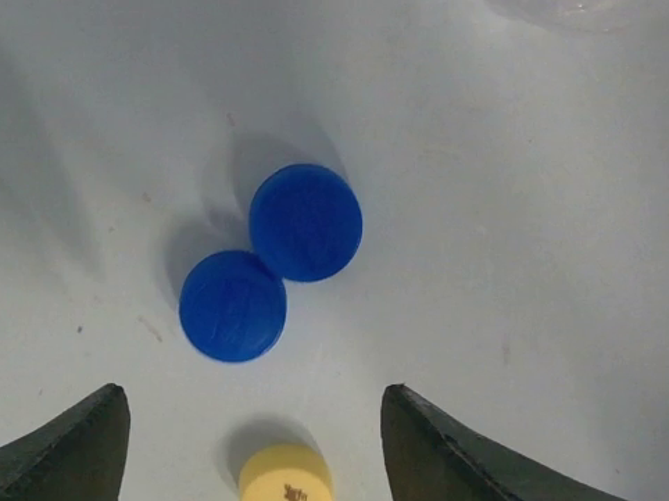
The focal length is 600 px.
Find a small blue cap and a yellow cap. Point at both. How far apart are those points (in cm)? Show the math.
Small blue cap: at (232, 307), depth ≈ 16.6 cm
Yellow cap: at (286, 480), depth ≈ 18.2 cm
Gap in the image plane ≈ 5.5 cm
Depth gap = 18.2 − 16.6 = 1.6 cm
Distance = √(gap in the image plane² + depth gap²) = √(5.5² + 1.6²) = 5.7 cm
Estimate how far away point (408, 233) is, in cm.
16.7
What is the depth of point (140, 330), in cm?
17.9
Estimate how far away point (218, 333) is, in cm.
16.7
